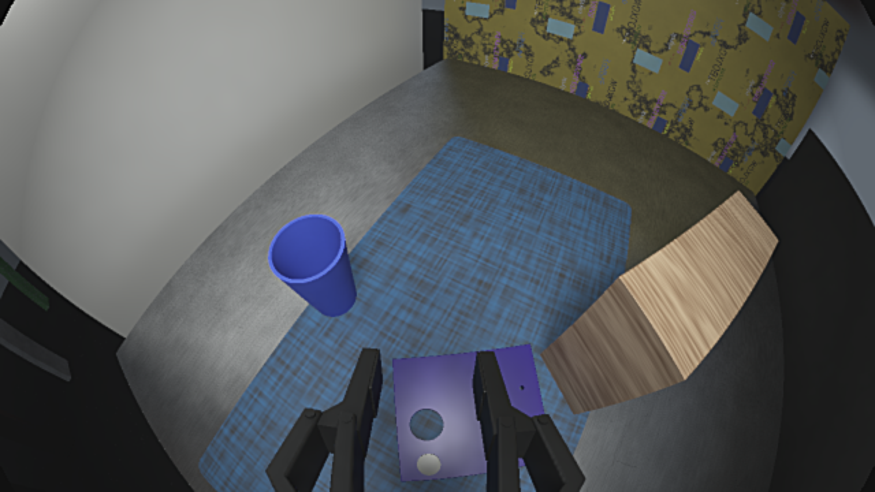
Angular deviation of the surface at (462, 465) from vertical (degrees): 90°
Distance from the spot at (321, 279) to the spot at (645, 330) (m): 0.22 metres
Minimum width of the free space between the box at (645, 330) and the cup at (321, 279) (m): 0.19 metres
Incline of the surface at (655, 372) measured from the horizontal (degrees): 90°
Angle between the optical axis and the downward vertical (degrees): 35°
